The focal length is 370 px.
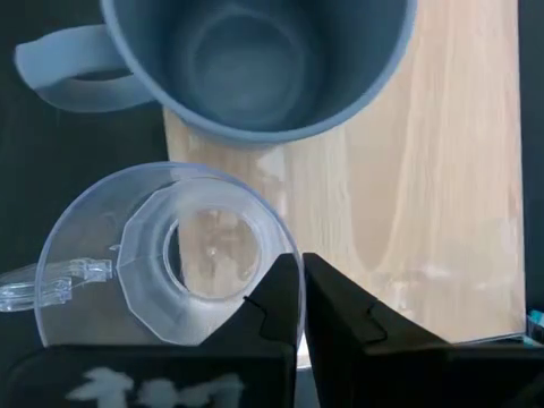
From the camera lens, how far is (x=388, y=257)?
21.1cm

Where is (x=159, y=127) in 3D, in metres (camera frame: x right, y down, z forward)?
(-0.071, -0.048, 0.228)

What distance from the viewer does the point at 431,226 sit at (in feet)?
0.70

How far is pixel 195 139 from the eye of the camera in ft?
0.63

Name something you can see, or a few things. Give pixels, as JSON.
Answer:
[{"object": "handle", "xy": [23, 288]}]

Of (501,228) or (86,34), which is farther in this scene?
(501,228)

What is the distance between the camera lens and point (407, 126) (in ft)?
0.68

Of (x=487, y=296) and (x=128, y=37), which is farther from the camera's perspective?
(x=487, y=296)

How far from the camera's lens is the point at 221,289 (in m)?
0.19

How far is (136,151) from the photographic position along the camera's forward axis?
22.7 centimetres

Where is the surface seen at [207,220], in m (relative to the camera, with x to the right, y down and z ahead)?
(-0.032, 0.008, 0.180)

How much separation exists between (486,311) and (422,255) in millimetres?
59

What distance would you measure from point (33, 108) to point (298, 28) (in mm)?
164

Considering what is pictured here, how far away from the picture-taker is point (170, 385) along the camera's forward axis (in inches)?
1.34

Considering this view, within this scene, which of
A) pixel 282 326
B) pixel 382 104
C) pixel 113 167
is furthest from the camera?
pixel 113 167

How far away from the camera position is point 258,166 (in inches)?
7.75

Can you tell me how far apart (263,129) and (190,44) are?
54 millimetres

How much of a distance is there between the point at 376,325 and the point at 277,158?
143mm
